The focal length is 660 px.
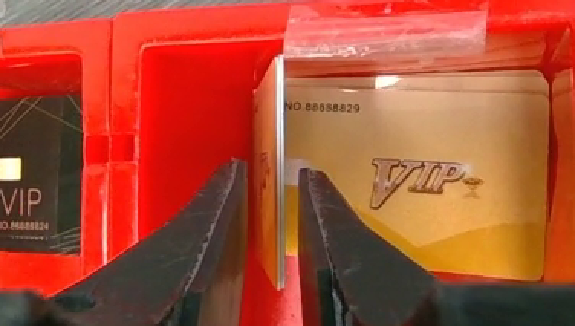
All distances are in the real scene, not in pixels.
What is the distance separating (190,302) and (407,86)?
5.42 inches

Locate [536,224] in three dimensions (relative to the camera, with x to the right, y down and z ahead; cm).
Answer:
(7.2, 1.7, 19.3)

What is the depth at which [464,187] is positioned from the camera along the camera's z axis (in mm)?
200

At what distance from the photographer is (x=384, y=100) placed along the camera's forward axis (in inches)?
8.11

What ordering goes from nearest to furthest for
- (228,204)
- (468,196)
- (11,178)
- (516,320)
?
(516,320) < (228,204) < (468,196) < (11,178)

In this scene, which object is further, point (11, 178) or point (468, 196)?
point (11, 178)

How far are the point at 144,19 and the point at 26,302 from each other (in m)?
0.138

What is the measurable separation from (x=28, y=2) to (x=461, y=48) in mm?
204

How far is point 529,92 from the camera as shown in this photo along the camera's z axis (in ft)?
0.635

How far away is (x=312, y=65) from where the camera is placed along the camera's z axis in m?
0.168

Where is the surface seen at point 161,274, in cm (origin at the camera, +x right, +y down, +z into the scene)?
(-1.6, 1.4, 8.7)

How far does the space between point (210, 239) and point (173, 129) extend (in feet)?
0.271

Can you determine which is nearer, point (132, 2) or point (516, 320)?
point (516, 320)

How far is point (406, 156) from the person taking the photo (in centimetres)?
20.5

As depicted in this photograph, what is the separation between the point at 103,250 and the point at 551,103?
130mm

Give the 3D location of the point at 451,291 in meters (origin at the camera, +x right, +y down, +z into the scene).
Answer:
(0.009, 0.007, 0.039)

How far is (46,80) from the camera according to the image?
0.217 m

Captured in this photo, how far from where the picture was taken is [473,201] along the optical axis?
0.653 feet

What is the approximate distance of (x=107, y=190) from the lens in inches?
6.76

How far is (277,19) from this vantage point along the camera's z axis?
0.521 ft

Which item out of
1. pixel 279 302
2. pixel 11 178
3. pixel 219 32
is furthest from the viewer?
pixel 11 178

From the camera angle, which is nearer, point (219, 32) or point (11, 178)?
point (219, 32)

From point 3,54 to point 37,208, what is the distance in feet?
0.293
